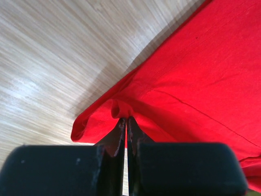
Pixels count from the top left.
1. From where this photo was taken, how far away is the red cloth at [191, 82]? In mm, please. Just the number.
162
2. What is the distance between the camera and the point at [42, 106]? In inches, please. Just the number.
6.6
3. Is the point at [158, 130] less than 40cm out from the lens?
Yes
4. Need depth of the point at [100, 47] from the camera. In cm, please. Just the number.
12.5
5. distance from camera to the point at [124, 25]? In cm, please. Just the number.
11.5
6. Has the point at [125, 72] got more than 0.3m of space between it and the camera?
No
